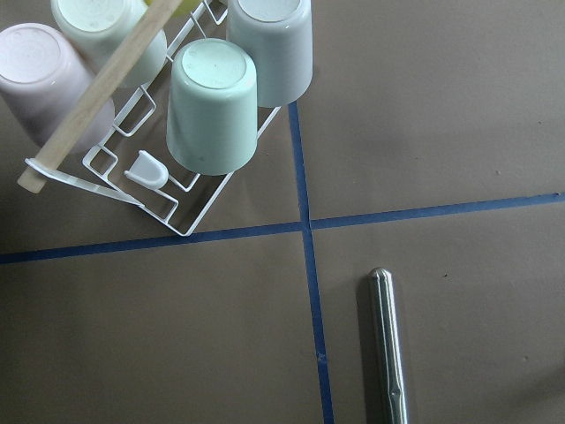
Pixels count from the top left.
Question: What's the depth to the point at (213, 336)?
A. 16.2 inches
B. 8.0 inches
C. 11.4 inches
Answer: A.

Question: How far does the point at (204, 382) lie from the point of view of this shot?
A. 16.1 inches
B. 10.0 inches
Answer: A.

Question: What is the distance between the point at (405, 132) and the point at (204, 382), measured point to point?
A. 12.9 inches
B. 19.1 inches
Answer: A.

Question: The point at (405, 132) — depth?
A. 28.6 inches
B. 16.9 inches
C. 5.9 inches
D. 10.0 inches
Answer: B.

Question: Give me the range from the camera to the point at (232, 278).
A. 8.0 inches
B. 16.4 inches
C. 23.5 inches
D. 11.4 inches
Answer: B.

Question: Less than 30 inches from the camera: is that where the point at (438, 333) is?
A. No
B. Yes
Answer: B.

